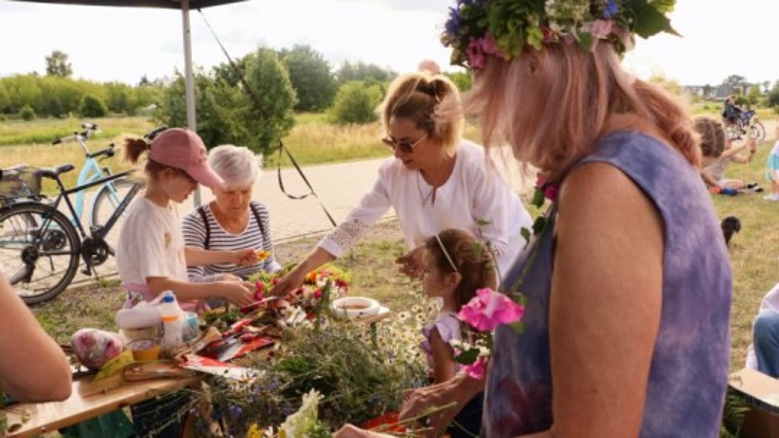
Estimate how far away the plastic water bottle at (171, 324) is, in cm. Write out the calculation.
Endpoints: (170, 291), (173, 349)
Actual size ~ 20.8 cm
Size in the image = sqrt((173 - 170)**2 + (349 - 291)**2) = 58 px
Focal length ~ 650 px
Distance = focal length * actual size / size in the image = 650 * 20.8 / 58 = 233.1 cm
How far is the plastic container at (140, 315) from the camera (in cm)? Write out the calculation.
Endpoints: (115, 318), (160, 315)
Actual size ~ 16.0 cm
Size in the image = sqrt((160 - 115)**2 + (318 - 315)**2) = 45 px
Distance = focal length * actual size / size in the image = 650 * 16.0 / 45 = 231.1 cm
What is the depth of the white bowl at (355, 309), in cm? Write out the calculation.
Endpoints: (330, 308), (381, 308)
Actual size ~ 21.4 cm
Size in the image = 381 - 330 = 51 px
Distance = focal length * actual size / size in the image = 650 * 21.4 / 51 = 272.7 cm
